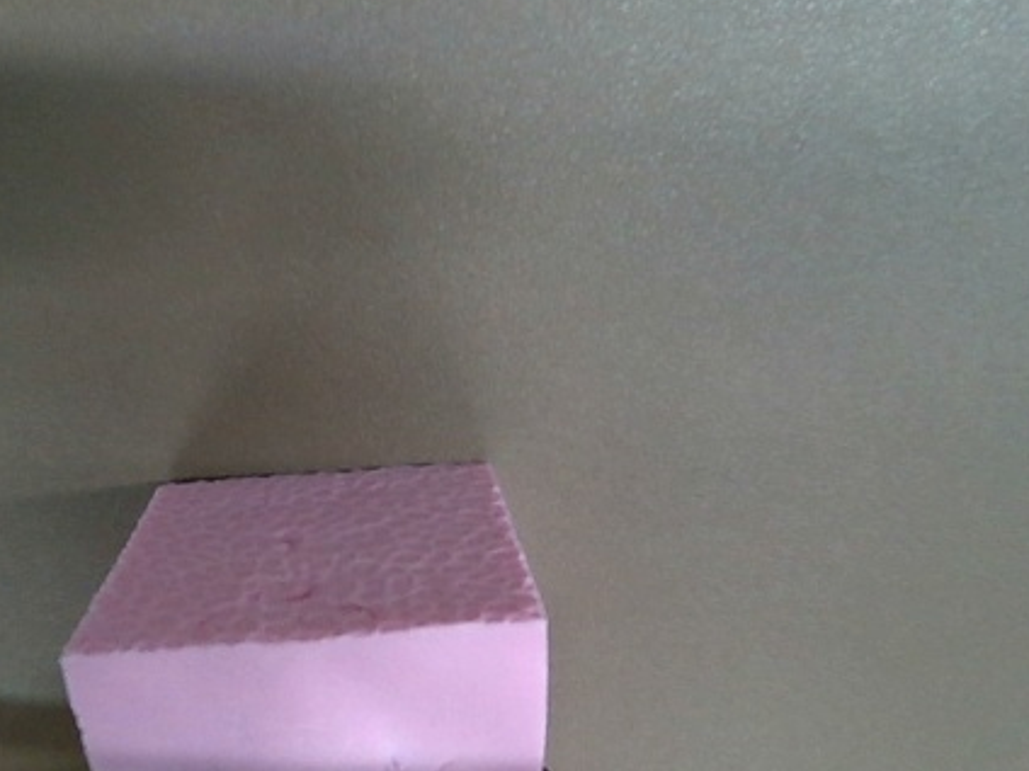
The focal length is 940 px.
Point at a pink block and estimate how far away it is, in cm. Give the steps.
Position in the image: (307, 658)
Endpoints: (90, 759), (545, 726)
Size in pixels = sqrt((545 - 90)**2 + (759 - 726)**2) = 456 px
Physical size ~ 5.9 cm
Depth = focal length * physical size / size in pixels = 940 * 5.9 / 456 = 12.2 cm
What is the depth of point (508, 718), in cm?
12.1
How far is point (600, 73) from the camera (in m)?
0.143
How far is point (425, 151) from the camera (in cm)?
14.7
